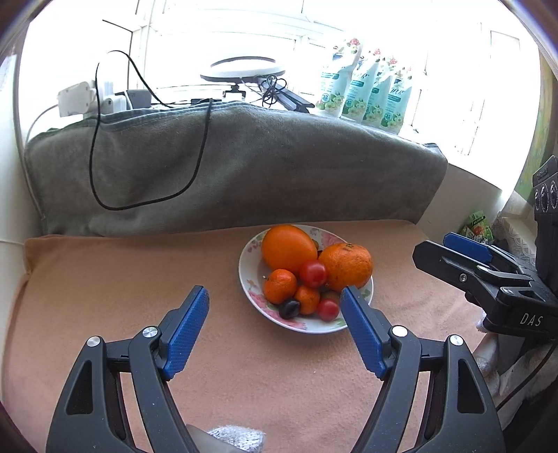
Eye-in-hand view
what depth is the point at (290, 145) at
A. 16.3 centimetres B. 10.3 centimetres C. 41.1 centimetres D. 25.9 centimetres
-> D
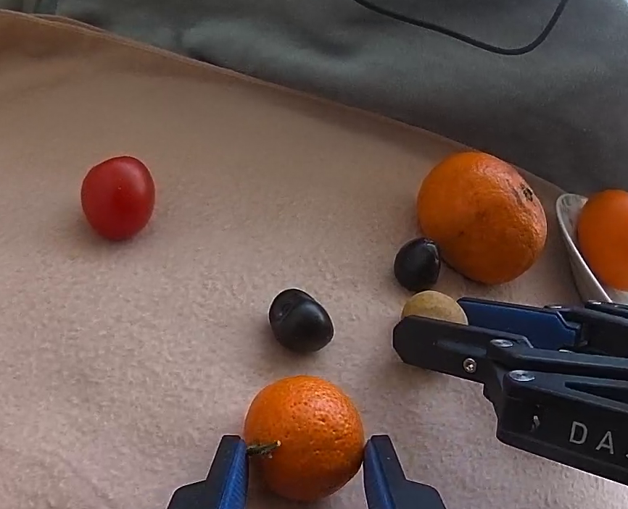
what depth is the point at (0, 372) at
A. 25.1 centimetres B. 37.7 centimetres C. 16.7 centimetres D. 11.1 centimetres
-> D
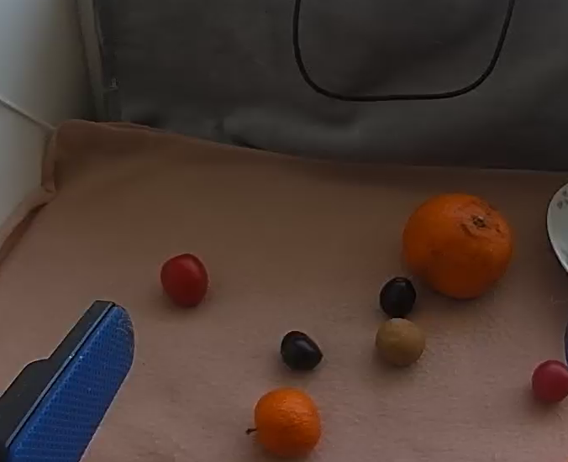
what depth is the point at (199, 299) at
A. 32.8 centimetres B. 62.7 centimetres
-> A
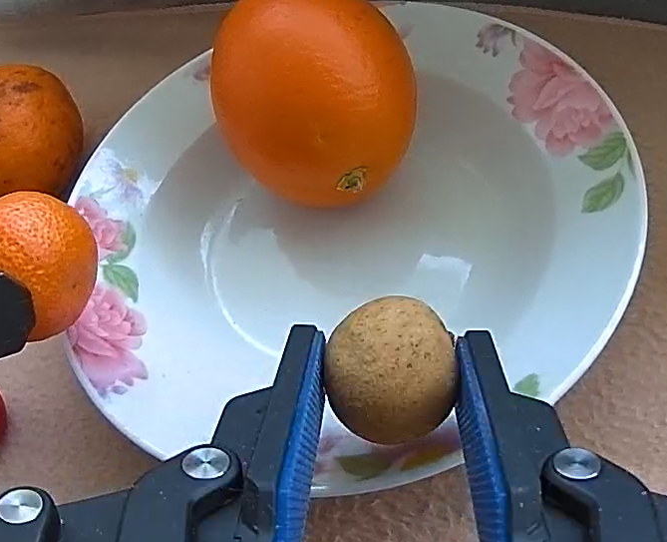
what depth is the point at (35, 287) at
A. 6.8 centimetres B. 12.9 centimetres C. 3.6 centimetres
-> B
